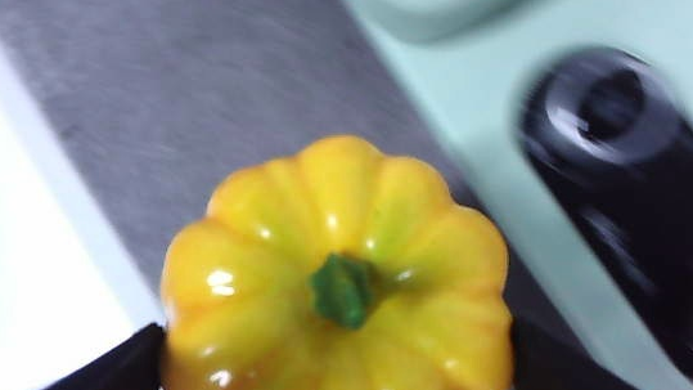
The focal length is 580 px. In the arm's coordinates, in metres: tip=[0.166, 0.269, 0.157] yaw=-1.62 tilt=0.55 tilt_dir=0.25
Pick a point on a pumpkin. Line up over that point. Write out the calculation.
Pumpkin: pixel (338, 313)
Where the gripper would land: (340, 340)
Gap right in the image ≈ 0.004 m
Gap up in the image ≈ 0.006 m
Image right, in the arm's axes = (cos(yaw), sin(yaw)) = (cos(-1.62), sin(-1.62)) = (-0.049, -0.999)
Image up, in the arm's axes = (-sin(yaw), cos(yaw)) = (0.999, -0.049)
Move = gap right × image right + gap up × image up = 0.004 × (-0.049, -0.999) + 0.006 × (0.999, -0.049) = (0.006, -0.004) m
Target = tip + move = (0.166, 0.269) + (0.006, -0.004) = (0.172, 0.265) m
Distance to move = √(0.006² + (-0.004)²) = 0.007 m
Lined up before the move (within 0.02 m)? 0.007 < 0.02, so yes
